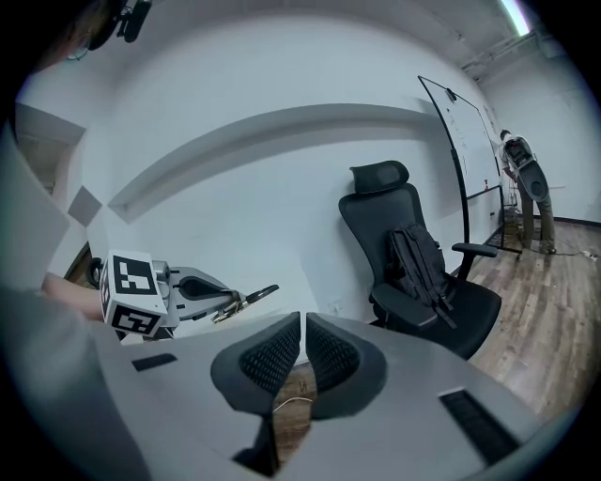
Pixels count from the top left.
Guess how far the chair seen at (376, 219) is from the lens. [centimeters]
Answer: Maybe 70.1cm.
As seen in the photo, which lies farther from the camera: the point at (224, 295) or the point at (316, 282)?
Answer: The point at (316, 282) is the more distant one.
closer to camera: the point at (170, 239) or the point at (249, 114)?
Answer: The point at (249, 114) sits closer.
